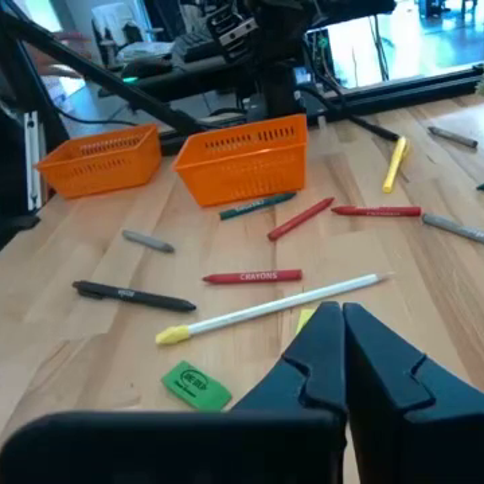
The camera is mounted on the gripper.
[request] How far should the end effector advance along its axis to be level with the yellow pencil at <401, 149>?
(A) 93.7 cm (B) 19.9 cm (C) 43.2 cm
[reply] C
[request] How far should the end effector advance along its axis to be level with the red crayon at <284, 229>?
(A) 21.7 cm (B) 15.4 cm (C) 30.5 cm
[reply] C
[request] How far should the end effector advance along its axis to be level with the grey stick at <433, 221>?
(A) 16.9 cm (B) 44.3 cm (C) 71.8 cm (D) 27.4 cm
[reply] D
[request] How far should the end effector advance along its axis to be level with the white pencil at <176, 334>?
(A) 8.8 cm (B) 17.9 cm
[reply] B
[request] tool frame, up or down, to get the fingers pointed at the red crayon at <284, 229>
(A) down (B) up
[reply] A
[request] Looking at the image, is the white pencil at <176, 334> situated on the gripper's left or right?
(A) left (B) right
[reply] A
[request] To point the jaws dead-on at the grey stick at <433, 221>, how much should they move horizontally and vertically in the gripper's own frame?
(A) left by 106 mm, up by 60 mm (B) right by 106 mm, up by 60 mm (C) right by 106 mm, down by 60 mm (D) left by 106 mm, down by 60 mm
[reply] C
